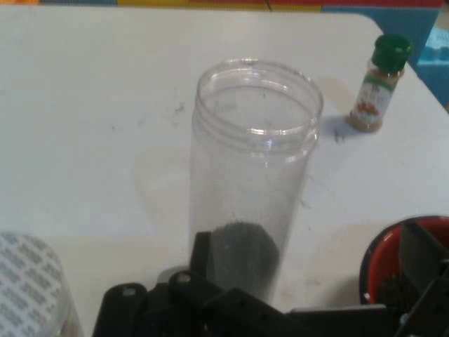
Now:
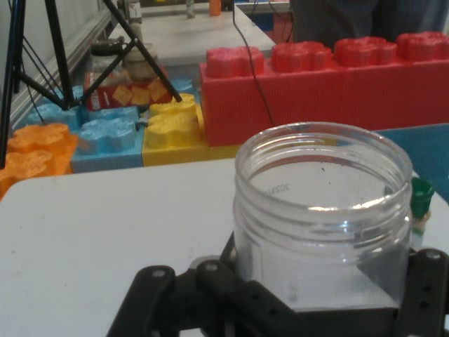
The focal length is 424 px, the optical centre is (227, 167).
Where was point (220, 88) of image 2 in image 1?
out of view
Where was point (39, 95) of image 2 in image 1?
out of view
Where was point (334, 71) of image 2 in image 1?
out of view
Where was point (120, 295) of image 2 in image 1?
[105, 121]
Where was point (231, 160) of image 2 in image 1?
[215, 12]
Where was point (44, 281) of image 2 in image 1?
[29, 102]
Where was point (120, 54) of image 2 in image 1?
out of view
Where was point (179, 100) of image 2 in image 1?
out of view
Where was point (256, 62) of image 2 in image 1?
out of view
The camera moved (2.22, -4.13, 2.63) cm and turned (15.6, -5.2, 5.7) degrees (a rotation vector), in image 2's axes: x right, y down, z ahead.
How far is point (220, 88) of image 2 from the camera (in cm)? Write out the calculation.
Match in image 1: out of view, so can't triangulate
Depth ≈ 86.7 cm
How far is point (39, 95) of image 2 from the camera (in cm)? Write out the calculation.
Match in image 1: out of view, so can't triangulate
Depth ≈ 115.1 cm
